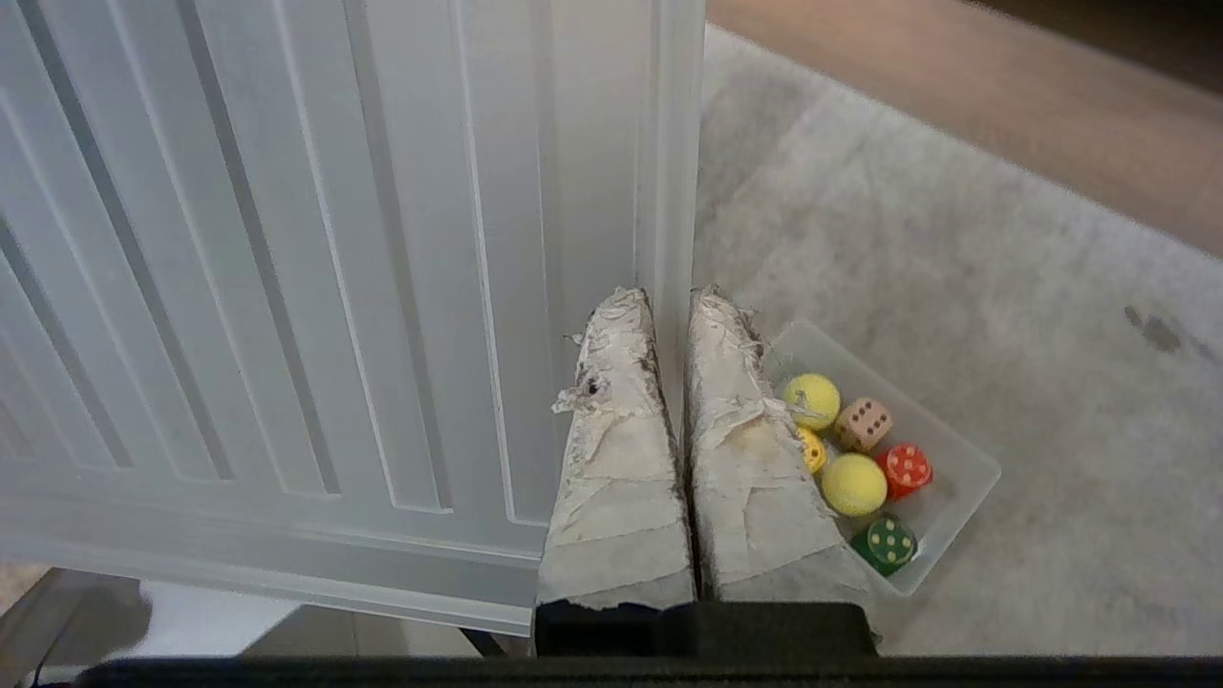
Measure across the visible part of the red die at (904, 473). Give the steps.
Physical size ≈ 4.6 cm
Edge pixels: (891, 449), (914, 490)
Apparent size = sqrt((914 - 891)^2 + (490 - 449)^2) = 47 px
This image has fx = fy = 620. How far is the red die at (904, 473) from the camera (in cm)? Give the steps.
Depth = focal length * physical size / apparent size = 620 * 4.6 / 47 = 60.7 cm
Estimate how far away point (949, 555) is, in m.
0.649
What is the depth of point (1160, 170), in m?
0.854
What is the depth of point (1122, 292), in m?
0.777
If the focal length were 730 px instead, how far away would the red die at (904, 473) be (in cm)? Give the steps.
Depth = focal length * physical size / apparent size = 730 * 4.6 / 47 = 71.4 cm
